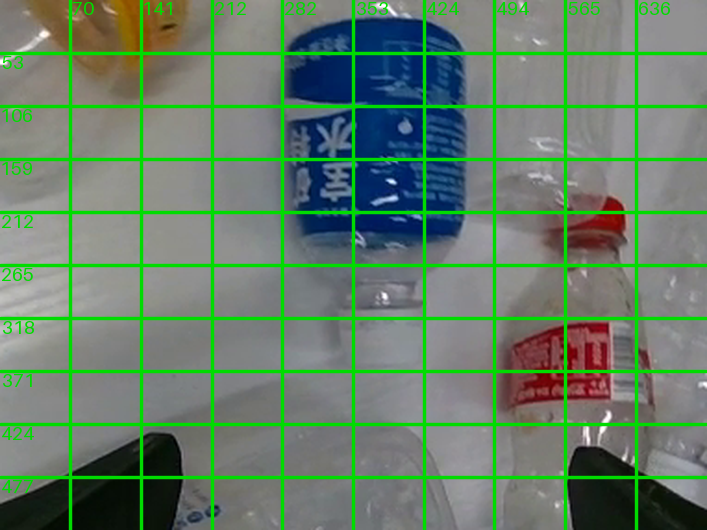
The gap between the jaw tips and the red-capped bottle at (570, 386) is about 15 cm.
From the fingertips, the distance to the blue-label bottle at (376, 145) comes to 12 cm.
